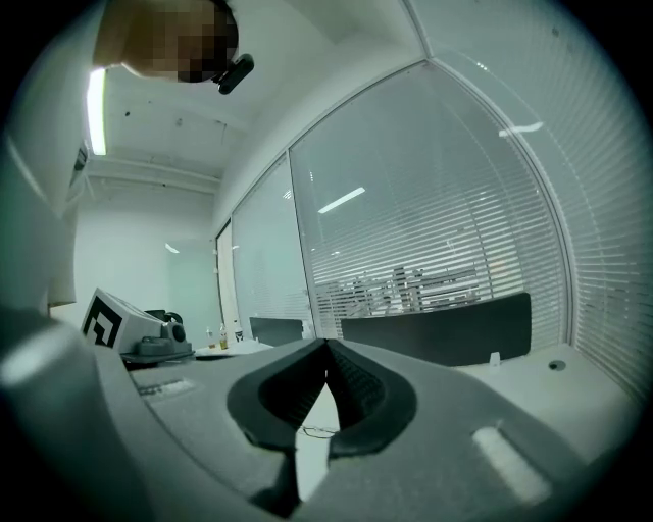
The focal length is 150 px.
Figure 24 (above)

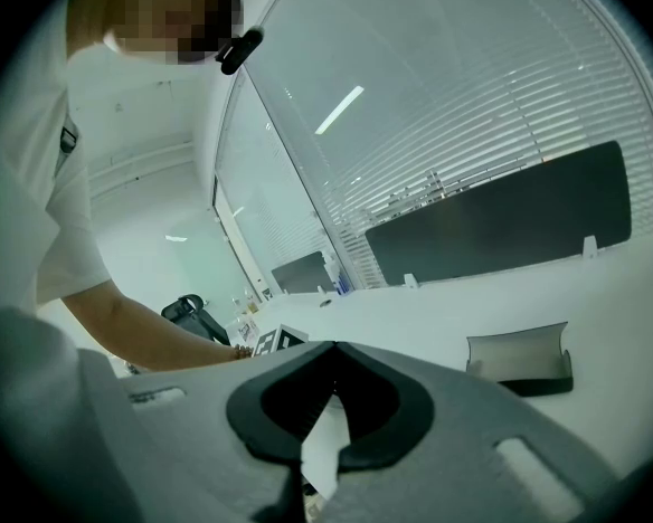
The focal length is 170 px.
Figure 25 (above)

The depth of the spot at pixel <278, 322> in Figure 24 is 102 centimeters.
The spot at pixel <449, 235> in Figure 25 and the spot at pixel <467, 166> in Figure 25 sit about 19 centimeters from each other.
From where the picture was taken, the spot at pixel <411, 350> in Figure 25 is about 32 centimeters away.
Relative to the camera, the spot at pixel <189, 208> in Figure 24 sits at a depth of 198 centimeters.
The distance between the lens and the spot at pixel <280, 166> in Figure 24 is 112 centimeters.
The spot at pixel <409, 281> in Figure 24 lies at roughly 57 centimeters from the camera.
